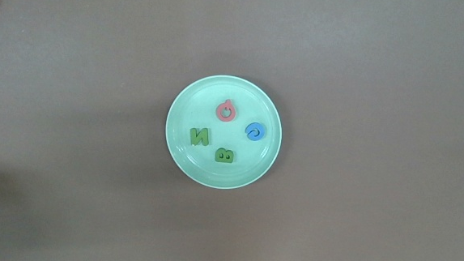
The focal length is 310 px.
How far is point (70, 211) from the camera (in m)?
0.604
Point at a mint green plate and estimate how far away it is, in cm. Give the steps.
Pixel: (223, 143)
Opposite edges: (166, 132), (281, 132)
Size in pixels = 281 − 166 = 115 px
Real size ≈ 19.7 cm
Distance = focal length × real size ÷ size in pixels = 310 × 19.7 ÷ 115 = 53.1 cm
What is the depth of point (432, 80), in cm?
53.4
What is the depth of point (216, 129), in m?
0.554
